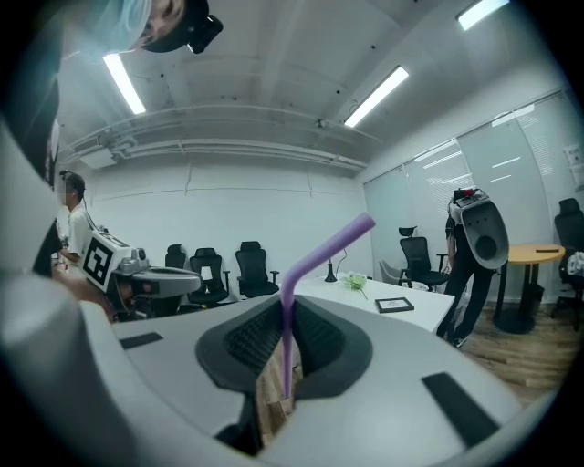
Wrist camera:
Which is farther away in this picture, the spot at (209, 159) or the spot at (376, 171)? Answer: The spot at (376, 171).
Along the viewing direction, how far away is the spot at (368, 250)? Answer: 10.5 ft.
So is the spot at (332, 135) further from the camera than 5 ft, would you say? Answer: Yes.
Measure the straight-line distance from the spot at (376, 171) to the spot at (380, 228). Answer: 4.4 ft.
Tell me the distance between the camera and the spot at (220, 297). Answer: 5.2 ft.
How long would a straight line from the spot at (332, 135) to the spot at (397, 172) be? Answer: 5.3 ft.
